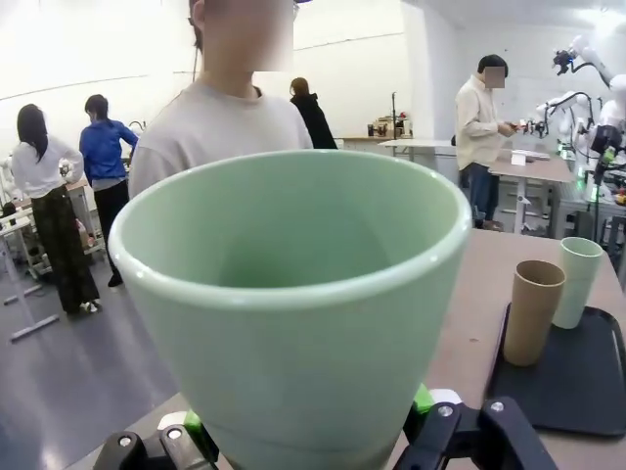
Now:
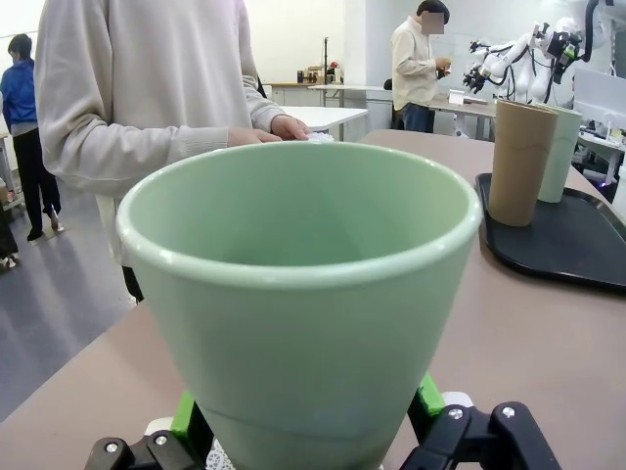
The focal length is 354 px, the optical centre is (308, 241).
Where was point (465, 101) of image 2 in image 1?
[527, 160]
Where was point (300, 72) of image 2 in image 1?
[370, 126]
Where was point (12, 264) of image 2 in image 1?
[93, 309]
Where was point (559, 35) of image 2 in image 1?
[604, 130]
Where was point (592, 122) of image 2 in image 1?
out of view
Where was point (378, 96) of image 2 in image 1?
[446, 151]
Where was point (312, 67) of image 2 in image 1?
[382, 117]
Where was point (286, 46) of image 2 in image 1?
[356, 98]
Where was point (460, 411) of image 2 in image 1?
on the gripper
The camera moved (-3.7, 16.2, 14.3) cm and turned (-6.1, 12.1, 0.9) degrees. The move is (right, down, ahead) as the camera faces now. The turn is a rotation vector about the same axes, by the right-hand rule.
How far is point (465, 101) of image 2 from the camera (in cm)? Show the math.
Same point in image 1: (527, 160)
Lens distortion: too large to triangulate
Estimated depth ≈ 237.2 cm
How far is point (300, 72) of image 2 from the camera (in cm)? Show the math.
Same point in image 1: (370, 126)
Lens distortion: too large to triangulate
Estimated depth ≈ 436.1 cm
